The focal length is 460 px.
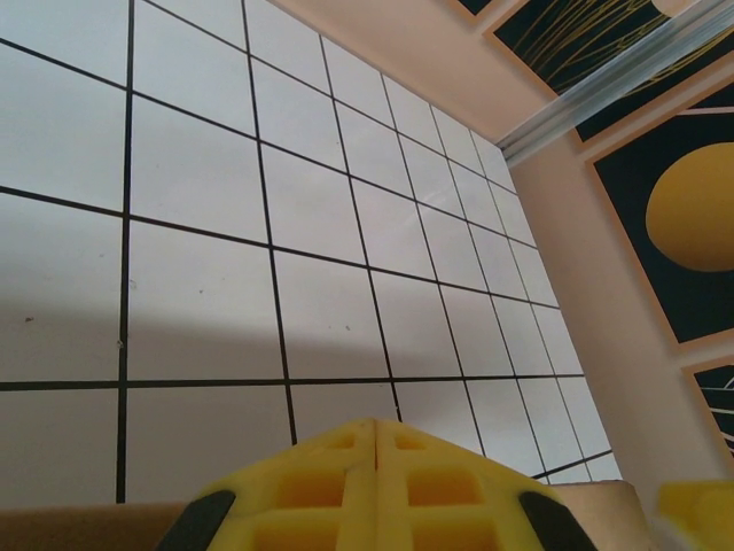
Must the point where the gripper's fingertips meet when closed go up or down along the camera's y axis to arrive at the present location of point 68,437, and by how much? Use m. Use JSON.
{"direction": "down", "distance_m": 0.038}

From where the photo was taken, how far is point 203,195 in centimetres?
31.2

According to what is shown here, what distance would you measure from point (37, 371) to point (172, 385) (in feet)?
0.204

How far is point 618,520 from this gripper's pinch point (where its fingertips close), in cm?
14.8

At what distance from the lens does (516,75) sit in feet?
2.263

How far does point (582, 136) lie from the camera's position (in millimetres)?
755

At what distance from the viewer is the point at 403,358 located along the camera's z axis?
383 millimetres

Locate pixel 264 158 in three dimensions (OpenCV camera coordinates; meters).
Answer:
(-0.082, -0.097, 0.368)

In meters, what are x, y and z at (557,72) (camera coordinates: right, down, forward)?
(0.302, -0.320, 0.703)

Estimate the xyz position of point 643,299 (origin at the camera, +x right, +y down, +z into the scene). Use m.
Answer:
(0.403, 0.030, 0.649)

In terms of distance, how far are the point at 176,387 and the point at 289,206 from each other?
6.82 inches

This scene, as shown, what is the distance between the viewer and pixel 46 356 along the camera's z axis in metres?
0.211

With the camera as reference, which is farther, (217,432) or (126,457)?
(217,432)

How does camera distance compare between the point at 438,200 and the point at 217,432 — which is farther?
the point at 438,200

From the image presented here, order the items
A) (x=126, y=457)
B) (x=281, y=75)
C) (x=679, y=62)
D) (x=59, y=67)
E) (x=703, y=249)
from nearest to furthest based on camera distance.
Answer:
1. (x=126, y=457)
2. (x=59, y=67)
3. (x=281, y=75)
4. (x=703, y=249)
5. (x=679, y=62)

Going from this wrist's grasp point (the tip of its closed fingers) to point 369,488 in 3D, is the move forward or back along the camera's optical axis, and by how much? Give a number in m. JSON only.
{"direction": "back", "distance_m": 0.028}

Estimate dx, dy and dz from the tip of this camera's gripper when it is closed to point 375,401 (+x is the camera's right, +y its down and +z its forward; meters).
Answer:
(0.007, 0.059, 0.248)

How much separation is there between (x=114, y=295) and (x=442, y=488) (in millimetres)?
228

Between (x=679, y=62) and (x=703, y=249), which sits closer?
(x=703, y=249)

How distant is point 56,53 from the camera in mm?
280

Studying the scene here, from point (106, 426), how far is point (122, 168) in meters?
0.154

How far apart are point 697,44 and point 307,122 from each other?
1.982ft

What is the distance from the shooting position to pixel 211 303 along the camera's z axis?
282 millimetres

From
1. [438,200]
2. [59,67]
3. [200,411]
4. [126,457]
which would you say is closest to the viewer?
[126,457]

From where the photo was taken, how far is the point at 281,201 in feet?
1.187

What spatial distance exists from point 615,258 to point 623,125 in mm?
214

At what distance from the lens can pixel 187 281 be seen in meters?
0.277
